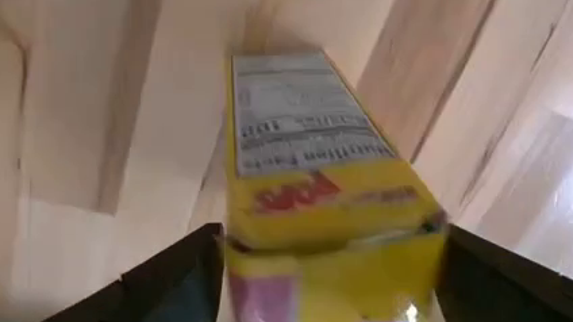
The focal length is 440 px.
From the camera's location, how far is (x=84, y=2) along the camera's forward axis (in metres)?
0.172

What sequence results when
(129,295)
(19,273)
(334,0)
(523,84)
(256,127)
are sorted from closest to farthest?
(129,295)
(256,127)
(334,0)
(523,84)
(19,273)

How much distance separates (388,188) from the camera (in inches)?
3.51

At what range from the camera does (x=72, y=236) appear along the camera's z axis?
22.3 centimetres

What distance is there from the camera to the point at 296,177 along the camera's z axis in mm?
94

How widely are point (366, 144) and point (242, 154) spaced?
3.0cm

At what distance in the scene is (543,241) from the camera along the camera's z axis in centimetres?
25.4

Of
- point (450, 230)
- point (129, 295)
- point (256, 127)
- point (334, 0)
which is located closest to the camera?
point (129, 295)

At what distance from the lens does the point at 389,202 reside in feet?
0.279

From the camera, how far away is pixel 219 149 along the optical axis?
0.208m

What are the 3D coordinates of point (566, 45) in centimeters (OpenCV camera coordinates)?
(12.8, -5.3, 19.7)

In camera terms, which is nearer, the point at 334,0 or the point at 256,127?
the point at 256,127

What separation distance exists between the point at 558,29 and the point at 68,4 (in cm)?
20.8

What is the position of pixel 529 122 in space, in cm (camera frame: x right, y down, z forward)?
(12.0, -1.9, 21.5)

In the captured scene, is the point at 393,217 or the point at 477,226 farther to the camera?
the point at 477,226

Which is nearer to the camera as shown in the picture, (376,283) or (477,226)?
(376,283)

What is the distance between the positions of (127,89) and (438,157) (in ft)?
0.496

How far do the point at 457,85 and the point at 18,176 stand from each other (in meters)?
0.209

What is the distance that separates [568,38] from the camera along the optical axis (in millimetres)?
196

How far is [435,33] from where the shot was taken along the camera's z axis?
189 millimetres

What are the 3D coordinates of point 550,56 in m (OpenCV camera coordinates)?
(0.122, -0.048, 0.199)

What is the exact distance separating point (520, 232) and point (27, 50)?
26.4 centimetres

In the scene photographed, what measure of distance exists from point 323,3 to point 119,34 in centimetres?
8.4
